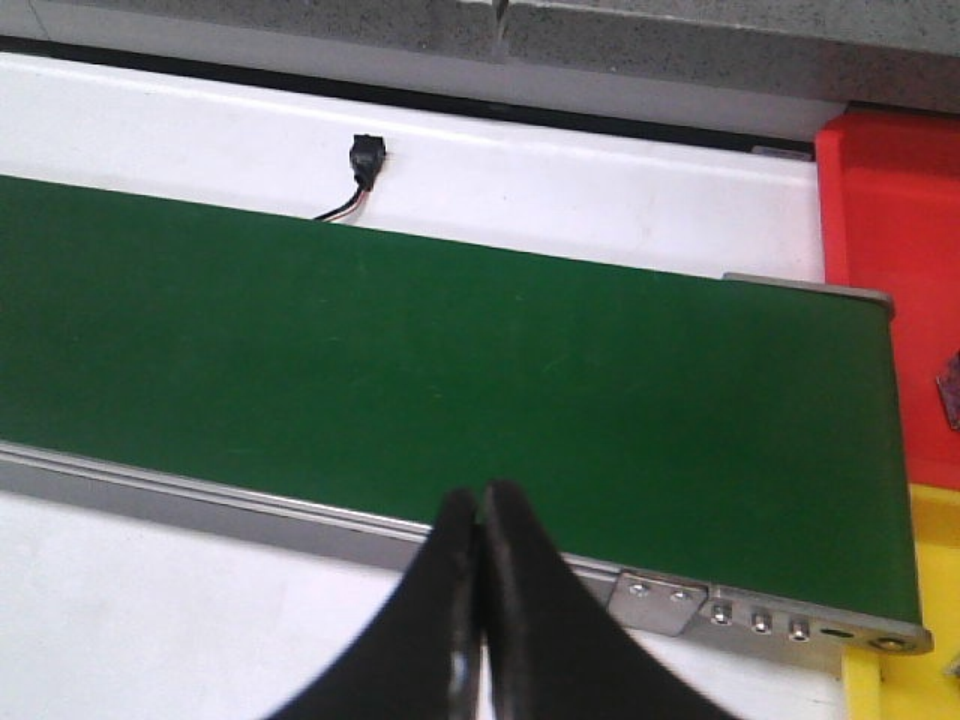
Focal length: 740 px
My fingers vs the yellow tray at [888, 689]: how far apart, left to right?
6.8 inches right
Where does the small black connector at [368, 153] sit laterally compared with the fingertips?
3.1 inches left
The small black connector at [368, 153] is how far from the camera?
19.5 inches
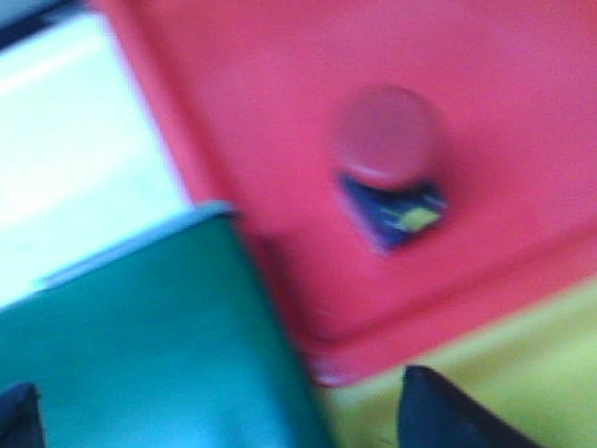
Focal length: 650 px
My fingers vs the yellow tray at [555, 368]: how far apart, left to right?
5.3 inches right
Where does the red button at [392, 139] sit laterally compared with the fingertips?
2.3 inches right
The red button at [392, 139] is how far from the camera?
8.9 inches
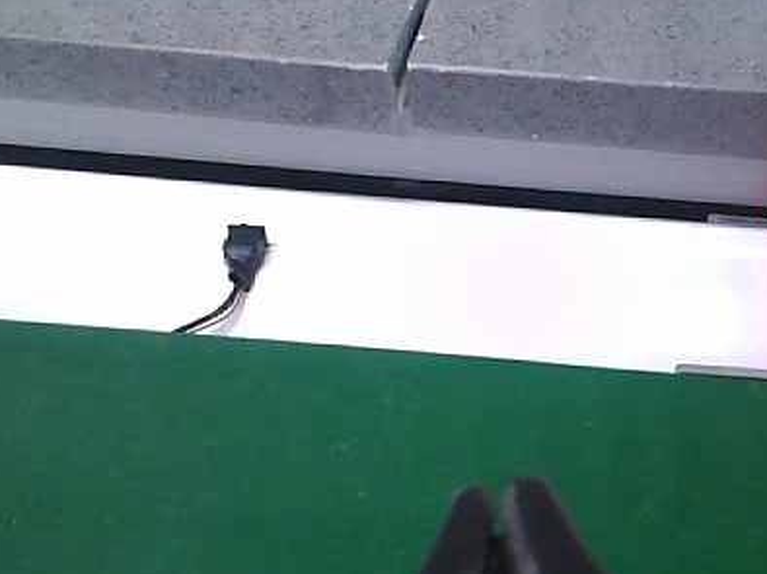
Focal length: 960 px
My fingers vs the small black connector at [246, 248]: how far apart, left to right?
5.4 inches left
The small black connector at [246, 248] is how far from the camera?
20.2 inches
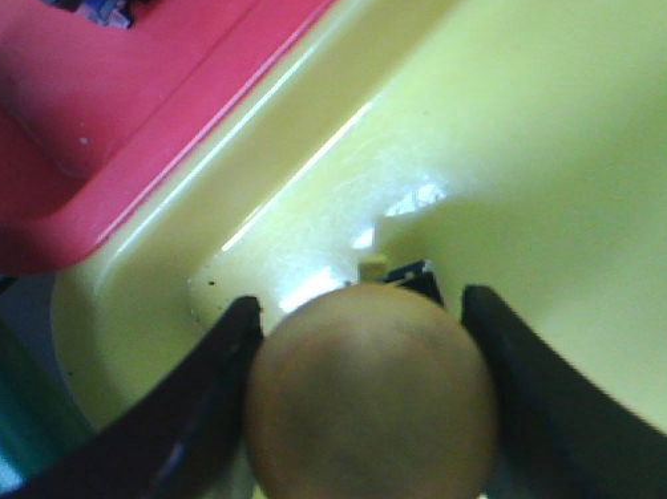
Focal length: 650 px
My fingers vs the yellow tray at [537, 106]: how far apart, left to right?
1.7 inches right
The red plastic tray at [67, 114] is how far from the camera?
7.9 inches
